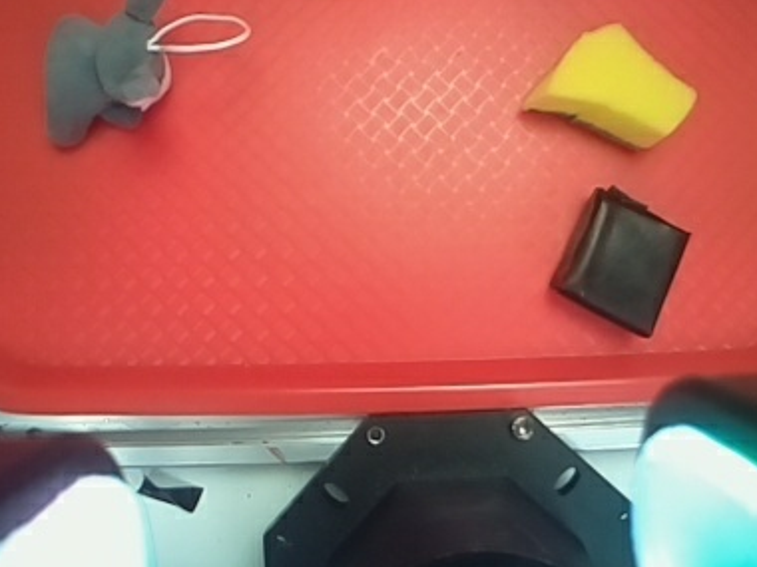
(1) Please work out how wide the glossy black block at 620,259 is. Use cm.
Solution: 4.5 centimeters
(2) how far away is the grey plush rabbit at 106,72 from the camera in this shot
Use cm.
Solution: 26.4 centimeters
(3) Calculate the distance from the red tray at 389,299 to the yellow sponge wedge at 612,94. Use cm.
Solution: 12.8 centimeters
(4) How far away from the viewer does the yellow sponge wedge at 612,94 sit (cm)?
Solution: 27.1 centimeters
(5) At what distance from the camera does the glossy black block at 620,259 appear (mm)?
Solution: 271 millimeters
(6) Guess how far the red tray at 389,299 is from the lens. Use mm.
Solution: 288 millimeters
